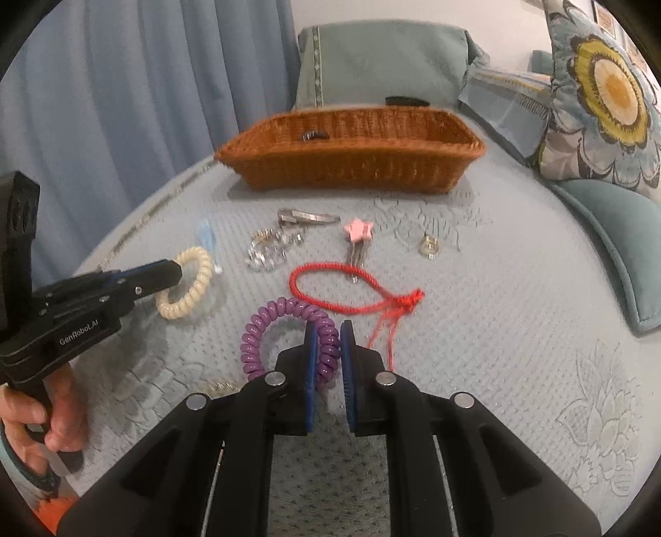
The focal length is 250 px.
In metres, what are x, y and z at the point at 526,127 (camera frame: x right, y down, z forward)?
(0.407, -0.291, 0.345)

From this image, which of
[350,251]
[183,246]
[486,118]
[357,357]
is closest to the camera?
[357,357]

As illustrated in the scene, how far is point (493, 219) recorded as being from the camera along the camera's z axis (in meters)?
0.211

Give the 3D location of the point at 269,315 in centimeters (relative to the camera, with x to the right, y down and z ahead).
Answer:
(-3.3, 2.6, 13.7)

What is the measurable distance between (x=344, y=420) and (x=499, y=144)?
2.069 ft

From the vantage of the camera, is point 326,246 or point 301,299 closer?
point 301,299

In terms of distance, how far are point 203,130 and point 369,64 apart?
771 millimetres

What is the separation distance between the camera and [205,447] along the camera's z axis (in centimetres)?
5.1

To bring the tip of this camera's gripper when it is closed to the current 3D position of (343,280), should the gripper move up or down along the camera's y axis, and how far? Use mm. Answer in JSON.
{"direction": "up", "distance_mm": 28}

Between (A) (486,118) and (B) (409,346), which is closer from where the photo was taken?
(B) (409,346)

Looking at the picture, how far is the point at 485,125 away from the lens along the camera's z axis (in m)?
0.558

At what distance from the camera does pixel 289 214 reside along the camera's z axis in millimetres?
223

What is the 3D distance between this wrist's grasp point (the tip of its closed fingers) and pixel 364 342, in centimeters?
2.1

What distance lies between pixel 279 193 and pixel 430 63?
1.051m

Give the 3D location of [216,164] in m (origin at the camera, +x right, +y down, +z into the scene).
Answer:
(-0.219, -0.202, 0.430)

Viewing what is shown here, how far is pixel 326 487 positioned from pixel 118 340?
0.195 m

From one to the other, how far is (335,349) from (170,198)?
0.385m

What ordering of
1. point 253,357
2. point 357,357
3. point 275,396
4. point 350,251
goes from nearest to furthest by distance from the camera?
point 275,396 < point 357,357 < point 253,357 < point 350,251

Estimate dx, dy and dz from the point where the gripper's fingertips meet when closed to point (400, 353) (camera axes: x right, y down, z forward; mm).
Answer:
(38, 10, 1)

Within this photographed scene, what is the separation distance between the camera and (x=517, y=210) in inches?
8.92

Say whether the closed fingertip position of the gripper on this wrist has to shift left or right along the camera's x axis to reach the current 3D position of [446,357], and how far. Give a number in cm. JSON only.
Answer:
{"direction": "right", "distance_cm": 6.3}

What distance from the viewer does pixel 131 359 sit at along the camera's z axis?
142 millimetres

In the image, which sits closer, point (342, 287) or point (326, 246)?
point (342, 287)

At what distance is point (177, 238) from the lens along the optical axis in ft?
0.806

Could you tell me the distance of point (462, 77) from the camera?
2.460ft

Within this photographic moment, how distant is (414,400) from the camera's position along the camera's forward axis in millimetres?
66

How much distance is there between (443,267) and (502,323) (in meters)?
0.059
